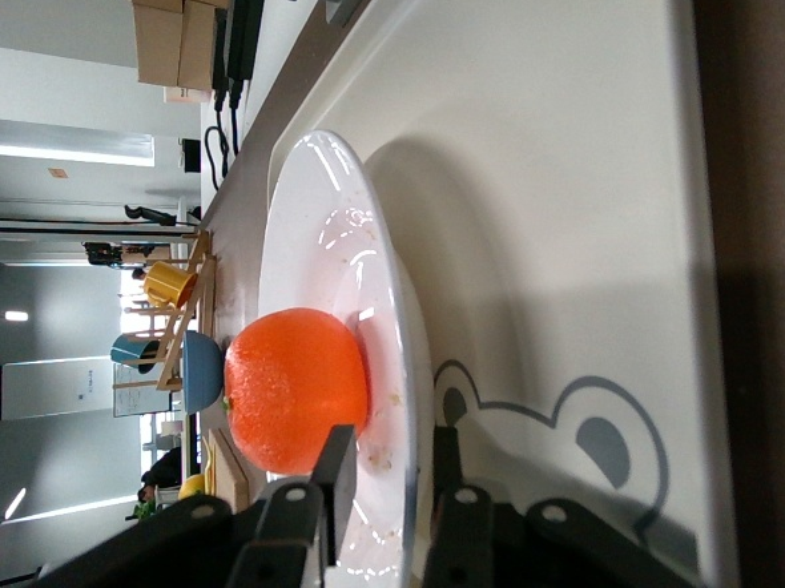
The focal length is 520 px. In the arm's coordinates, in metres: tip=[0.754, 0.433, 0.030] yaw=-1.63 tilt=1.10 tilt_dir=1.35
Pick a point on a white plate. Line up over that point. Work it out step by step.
White plate: pixel (329, 258)
Going straight down, the gripper lands at: (471, 444)
Error right in the image ≈ -0.099 m
Error up in the image ≈ 0.068 m
Image right, in the arm's axes = (cos(yaw), sin(yaw)) = (cos(-1.63), sin(-1.63)) = (-0.059, -0.998)
Image up, in the arm's axes = (-sin(yaw), cos(yaw)) = (0.998, -0.059)
Move = error right × image right + error up × image up = -0.099 × (-0.059, -0.998) + 0.068 × (0.998, -0.059) = (0.074, 0.095) m
New position = tip + move = (0.754, 0.433) + (0.074, 0.095) = (0.828, 0.528) m
Distance to move = √(0.074² + 0.095²) = 0.120 m
Lined up before moving (within 0.02 m)? 0.120 ≥ 0.02, so no
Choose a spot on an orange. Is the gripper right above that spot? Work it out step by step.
Orange: pixel (294, 365)
Going straight down, the gripper lands at: (471, 444)
Error right in the image ≈ -0.060 m
Error up in the image ≈ 0.023 m
Image right, in the arm's axes = (cos(yaw), sin(yaw)) = (cos(-1.63), sin(-1.63)) = (-0.059, -0.998)
Image up, in the arm's axes = (-sin(yaw), cos(yaw)) = (0.998, -0.059)
Move = error right × image right + error up × image up = -0.060 × (-0.059, -0.998) + 0.023 × (0.998, -0.059) = (0.026, 0.059) m
New position = tip + move = (0.754, 0.433) + (0.026, 0.059) = (0.780, 0.492) m
Distance to move = √(0.026² + 0.059²) = 0.064 m
Lined up (within 0.02 m)? 0.064 ≥ 0.02, so no
